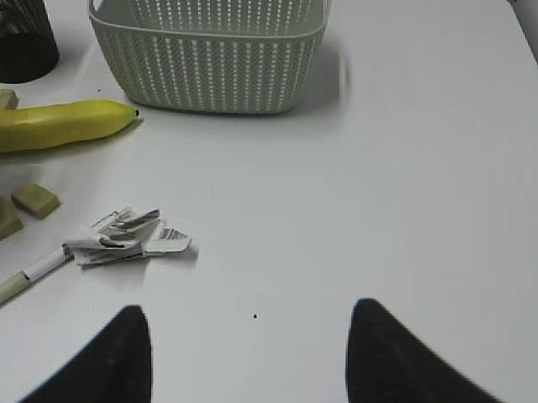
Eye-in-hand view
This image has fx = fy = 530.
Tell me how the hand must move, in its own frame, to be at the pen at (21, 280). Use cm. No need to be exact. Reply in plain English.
Move 16 cm left, 12 cm down and 24 cm forward.

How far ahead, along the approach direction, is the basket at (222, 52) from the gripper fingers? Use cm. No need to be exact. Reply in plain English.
37 cm forward.

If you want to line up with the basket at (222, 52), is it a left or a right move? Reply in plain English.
Left, that's it.

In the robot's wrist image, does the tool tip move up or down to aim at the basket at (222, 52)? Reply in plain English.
Up.

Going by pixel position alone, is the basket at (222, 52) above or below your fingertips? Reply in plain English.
The basket at (222, 52) appears above the fingertips in the picture.

